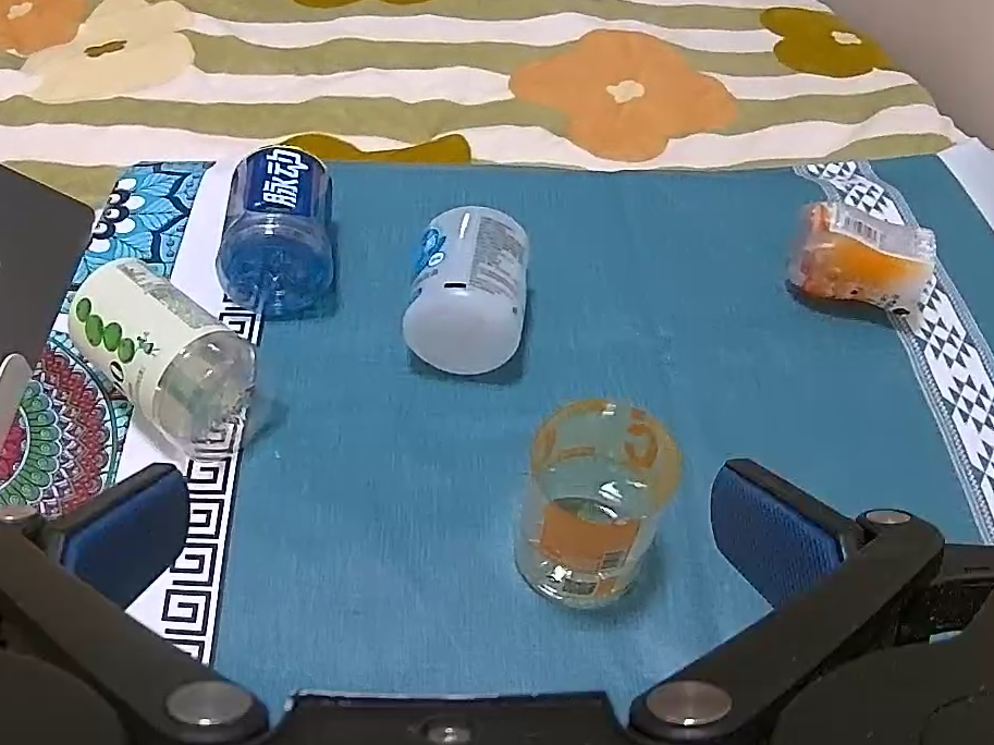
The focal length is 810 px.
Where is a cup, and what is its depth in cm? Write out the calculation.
Location: (598, 499)
Opposite edges: (526, 479), (658, 526)
Size in pixels = √((658 − 526)² + (526 − 479)²) = 140 px
True size ≈ 5.2 cm
Depth = focal length × true size / size in pixels = 810 × 5.2 / 140 = 30.1 cm
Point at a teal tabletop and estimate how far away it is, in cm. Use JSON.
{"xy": [685, 314], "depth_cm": 46.9}
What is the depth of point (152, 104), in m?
0.954
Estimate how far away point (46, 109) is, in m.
0.952
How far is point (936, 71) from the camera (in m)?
1.131
